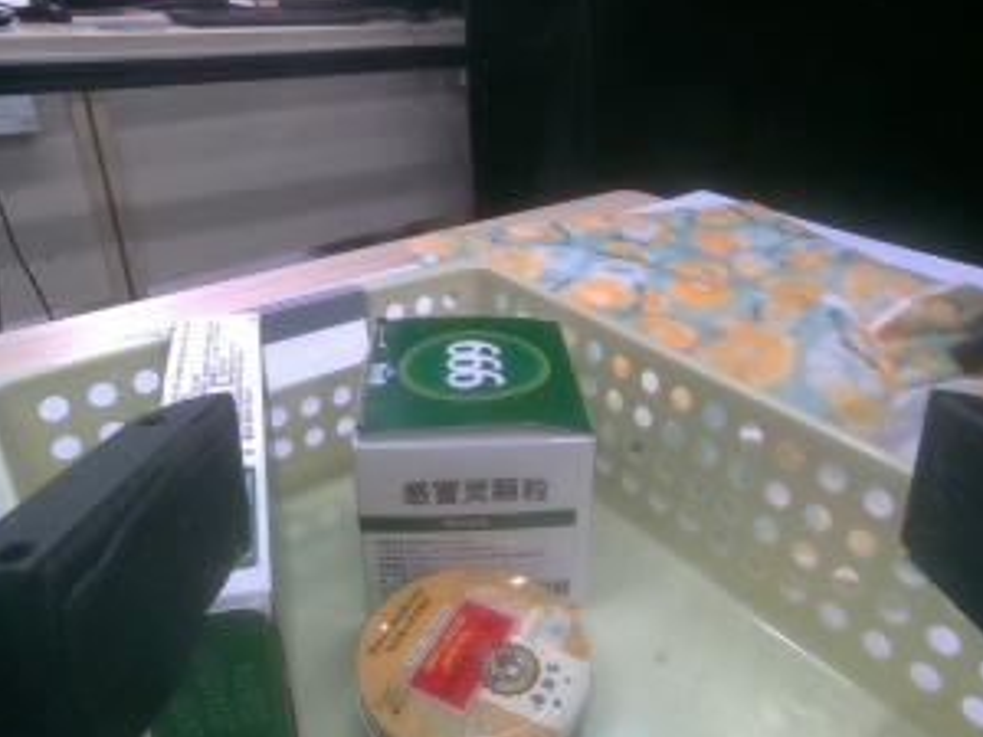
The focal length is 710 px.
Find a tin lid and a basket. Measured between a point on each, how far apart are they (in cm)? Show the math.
Tin lid: at (473, 660), depth ~ 21.1 cm
Basket: at (788, 656), depth ~ 24.5 cm
Difference across the image ~ 10.8 cm
Depth difference = 24.5 - 21.1 = 3.4 cm
Distance = sqrt(difference across the image**2 + depth difference**2) = sqrt(10.8**2 + 3.4**2) = 11.3 cm
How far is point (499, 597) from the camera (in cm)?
23.3
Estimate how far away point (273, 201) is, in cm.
159.3
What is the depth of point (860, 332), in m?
0.47
